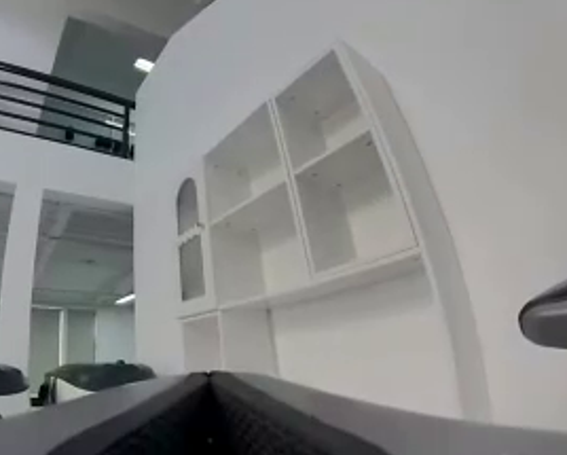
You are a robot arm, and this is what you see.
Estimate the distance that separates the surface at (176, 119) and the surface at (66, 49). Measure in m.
Straight line: 2.96 m.

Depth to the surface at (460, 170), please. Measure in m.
Estimated at 0.86 m.

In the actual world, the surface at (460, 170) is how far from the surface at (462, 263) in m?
Straight line: 0.25 m.

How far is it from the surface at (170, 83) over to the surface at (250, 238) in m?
Close to 1.78 m.

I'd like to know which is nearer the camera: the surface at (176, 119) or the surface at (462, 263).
The surface at (462, 263) sits closer.

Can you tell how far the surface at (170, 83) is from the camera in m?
Depth: 2.33 m.

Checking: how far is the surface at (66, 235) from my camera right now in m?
Around 2.97 m.

